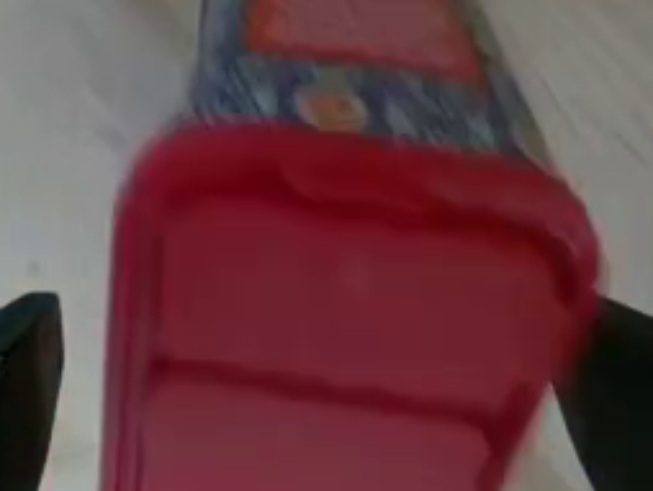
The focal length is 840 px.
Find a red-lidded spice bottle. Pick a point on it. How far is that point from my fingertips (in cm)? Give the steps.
Where the fingertips would meet: pixel (300, 318), depth ~ 11.0 cm
Red-lidded spice bottle: pixel (343, 343), depth ~ 8.5 cm
Forward = object depth - fingertip depth = 8.5 - 11.0 = -2.5 cm
Right of the fingertips ~ 0.2 cm
Down from the fingertips ~ -0.2 cm
Straight-line distance = sqrt(forward**2 + right**2 + down**2) = sqrt((-2.5)**2 + 0.2**2 + (-0.2)**2) = 2.5 cm
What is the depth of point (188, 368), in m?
0.088
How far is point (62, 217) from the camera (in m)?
0.178
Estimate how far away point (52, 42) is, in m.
0.156
